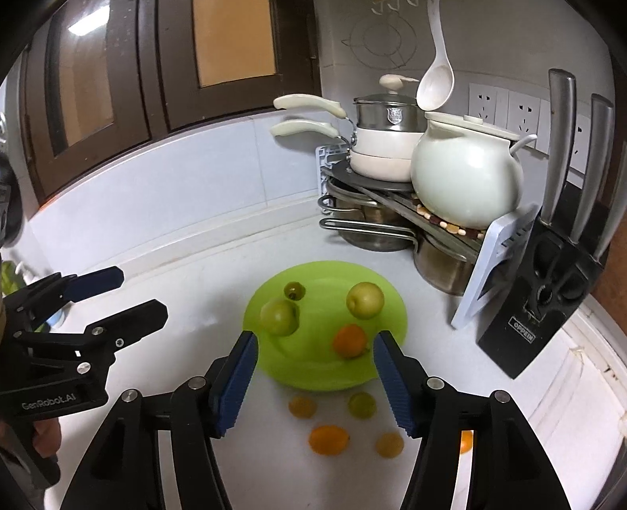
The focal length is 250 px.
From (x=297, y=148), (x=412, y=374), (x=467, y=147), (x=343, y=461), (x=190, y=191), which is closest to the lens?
(x=412, y=374)

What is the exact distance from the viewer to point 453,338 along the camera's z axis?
0.283 m

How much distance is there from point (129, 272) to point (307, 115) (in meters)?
0.523

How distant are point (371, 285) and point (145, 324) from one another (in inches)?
10.38

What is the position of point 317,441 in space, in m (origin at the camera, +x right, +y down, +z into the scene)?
(0.003, 0.174, 0.181)

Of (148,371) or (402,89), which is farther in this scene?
(402,89)

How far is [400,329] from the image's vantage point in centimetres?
28.7

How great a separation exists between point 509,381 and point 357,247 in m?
0.358

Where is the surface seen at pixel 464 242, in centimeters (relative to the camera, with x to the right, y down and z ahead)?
(17.6, -1.7, 24.8)

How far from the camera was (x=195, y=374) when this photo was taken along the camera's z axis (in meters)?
0.269

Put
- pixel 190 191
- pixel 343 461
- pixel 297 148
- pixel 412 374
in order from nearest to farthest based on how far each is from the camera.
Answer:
pixel 412 374
pixel 343 461
pixel 190 191
pixel 297 148

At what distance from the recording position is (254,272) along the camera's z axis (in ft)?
1.417

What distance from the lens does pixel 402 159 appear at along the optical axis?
0.348m

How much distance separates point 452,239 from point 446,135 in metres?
0.120

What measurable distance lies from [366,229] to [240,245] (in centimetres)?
26.7

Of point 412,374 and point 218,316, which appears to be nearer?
point 412,374

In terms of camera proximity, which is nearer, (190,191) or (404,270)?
(404,270)

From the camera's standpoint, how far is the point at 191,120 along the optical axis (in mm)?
419

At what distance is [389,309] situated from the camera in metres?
0.320

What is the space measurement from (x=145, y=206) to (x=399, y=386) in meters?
0.527

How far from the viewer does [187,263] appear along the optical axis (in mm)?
474

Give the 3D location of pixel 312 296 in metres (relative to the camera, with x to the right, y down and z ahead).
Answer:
(-0.001, 0.062, 0.367)

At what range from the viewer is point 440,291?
35.8cm
